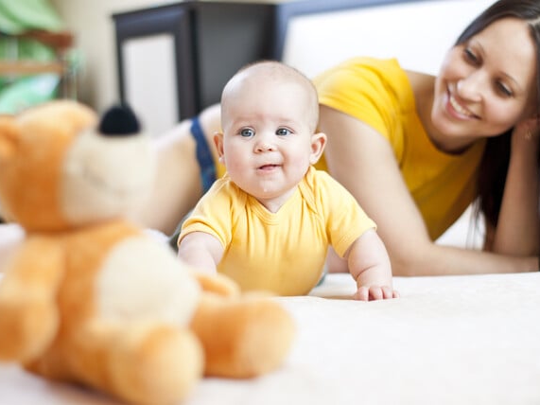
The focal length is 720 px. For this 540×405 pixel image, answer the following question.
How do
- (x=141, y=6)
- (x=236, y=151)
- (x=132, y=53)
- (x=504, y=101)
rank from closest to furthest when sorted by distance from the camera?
1. (x=236, y=151)
2. (x=504, y=101)
3. (x=132, y=53)
4. (x=141, y=6)

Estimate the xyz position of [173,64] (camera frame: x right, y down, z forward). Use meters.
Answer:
(-0.39, -0.56, 2.94)

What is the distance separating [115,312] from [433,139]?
1.12 m

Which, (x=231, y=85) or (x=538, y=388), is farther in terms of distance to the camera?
(x=231, y=85)

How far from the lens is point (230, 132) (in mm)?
1053

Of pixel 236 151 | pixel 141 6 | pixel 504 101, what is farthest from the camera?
pixel 141 6

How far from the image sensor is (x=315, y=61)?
2.41m

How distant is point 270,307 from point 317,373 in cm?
11

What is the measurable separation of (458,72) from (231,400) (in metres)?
0.98

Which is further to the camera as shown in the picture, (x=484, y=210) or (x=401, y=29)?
(x=401, y=29)

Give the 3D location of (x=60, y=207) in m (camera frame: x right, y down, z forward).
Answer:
(-0.17, 0.00, 0.60)

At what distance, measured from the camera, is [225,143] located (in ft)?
3.49

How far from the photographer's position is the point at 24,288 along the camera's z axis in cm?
57

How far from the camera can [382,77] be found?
1576 mm

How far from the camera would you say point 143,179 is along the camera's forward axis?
2.03 ft

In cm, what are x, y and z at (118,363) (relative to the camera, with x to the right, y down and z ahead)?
(-12, 12, 56)

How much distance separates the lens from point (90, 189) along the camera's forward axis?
59cm

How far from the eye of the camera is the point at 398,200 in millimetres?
1415

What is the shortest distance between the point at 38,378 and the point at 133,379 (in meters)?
0.16

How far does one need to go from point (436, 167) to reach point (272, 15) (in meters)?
1.56

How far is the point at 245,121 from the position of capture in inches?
40.9

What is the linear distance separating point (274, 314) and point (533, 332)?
1.31ft
